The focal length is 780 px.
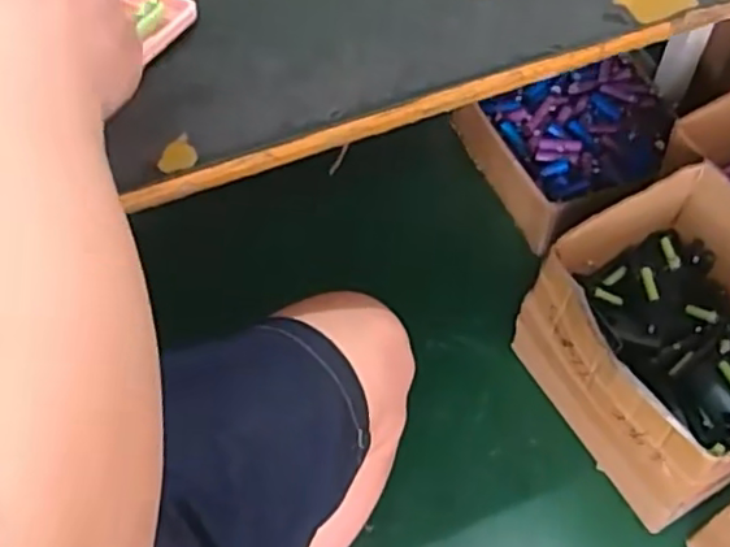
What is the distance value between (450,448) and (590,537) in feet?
0.726

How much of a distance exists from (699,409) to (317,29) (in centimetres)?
73.6

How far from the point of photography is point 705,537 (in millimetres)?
921

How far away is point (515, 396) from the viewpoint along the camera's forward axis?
1087 millimetres

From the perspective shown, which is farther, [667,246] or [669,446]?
[667,246]

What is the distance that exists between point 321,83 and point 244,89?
0.045 m

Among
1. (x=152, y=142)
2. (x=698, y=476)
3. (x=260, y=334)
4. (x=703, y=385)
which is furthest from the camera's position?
(x=703, y=385)

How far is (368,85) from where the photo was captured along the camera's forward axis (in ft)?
1.566

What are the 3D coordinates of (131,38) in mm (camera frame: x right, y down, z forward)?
(-113, -114, 412)

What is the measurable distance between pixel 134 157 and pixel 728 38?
3.261ft

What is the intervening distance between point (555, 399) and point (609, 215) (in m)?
0.278

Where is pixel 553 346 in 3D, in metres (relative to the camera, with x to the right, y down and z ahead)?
(0.242, 0.094, 0.973)

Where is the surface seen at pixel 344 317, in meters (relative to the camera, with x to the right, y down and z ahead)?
(-0.013, 0.034, 0.574)

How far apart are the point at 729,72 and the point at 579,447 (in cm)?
61.3

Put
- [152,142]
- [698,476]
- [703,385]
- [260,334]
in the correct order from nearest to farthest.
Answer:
1. [152,142]
2. [260,334]
3. [698,476]
4. [703,385]

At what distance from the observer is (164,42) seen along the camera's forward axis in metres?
0.504

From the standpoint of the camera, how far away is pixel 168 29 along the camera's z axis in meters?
0.504

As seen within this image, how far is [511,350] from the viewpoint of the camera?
1.128 meters

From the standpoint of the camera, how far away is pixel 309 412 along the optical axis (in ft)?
1.692

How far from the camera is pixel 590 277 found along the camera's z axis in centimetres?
107.6

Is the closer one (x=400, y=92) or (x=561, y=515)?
(x=400, y=92)

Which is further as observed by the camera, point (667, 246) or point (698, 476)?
point (667, 246)

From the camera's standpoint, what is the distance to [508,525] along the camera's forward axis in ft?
3.294
